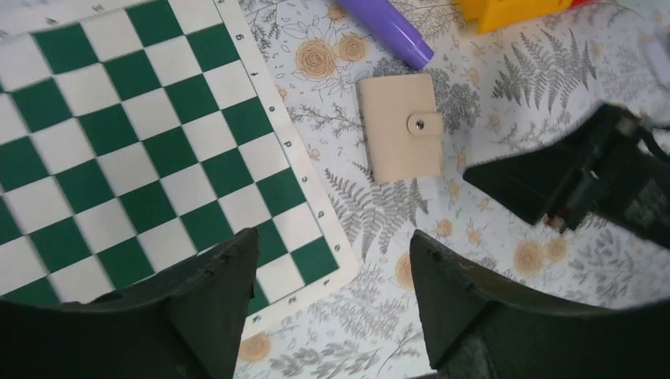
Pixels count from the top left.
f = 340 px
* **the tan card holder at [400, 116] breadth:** 8.0 cm
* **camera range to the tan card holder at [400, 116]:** 33.6 cm
